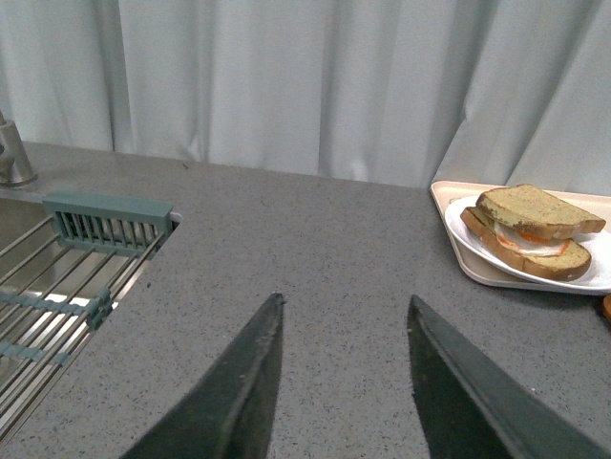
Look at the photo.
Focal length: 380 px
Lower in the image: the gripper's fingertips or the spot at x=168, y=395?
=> the spot at x=168, y=395
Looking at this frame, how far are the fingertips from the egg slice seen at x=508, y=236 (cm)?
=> 43.9 centimetres
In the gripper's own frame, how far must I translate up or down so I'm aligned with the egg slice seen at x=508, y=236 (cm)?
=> 16.6 centimetres down
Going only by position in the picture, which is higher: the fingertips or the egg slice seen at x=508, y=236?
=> the egg slice seen at x=508, y=236
